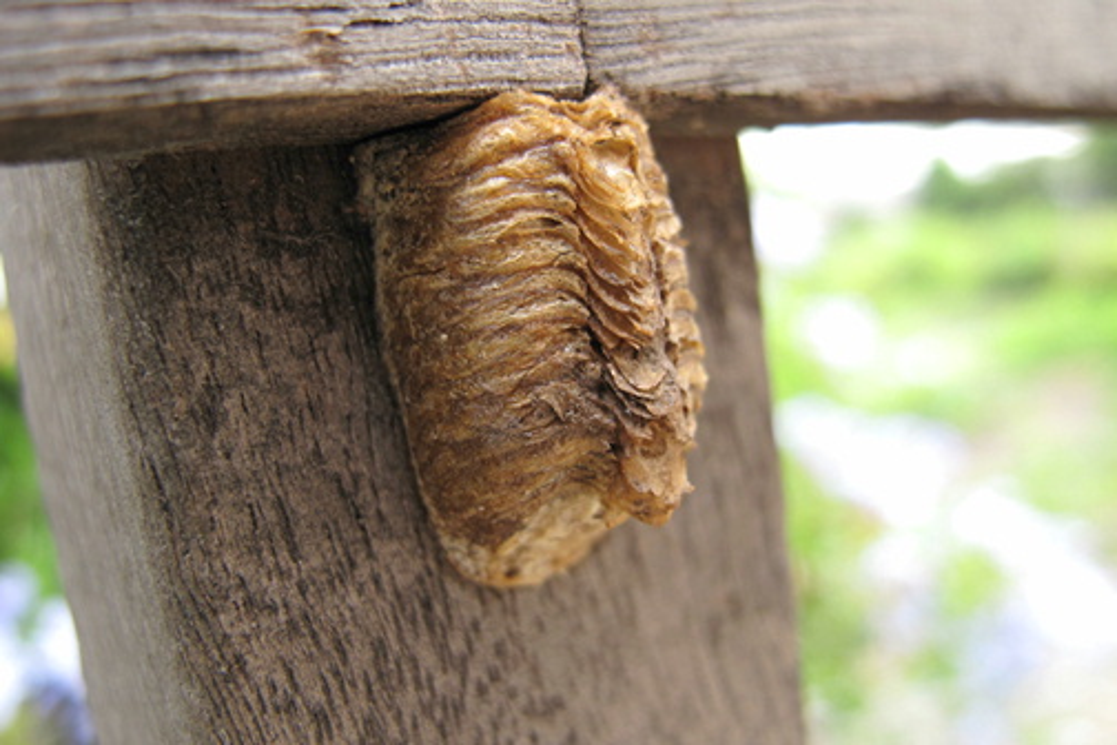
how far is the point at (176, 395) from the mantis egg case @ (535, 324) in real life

1.9 centimetres

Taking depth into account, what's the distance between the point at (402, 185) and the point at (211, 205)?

1.0 centimetres

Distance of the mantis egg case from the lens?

7.5 centimetres

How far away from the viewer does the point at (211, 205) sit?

7.4 centimetres

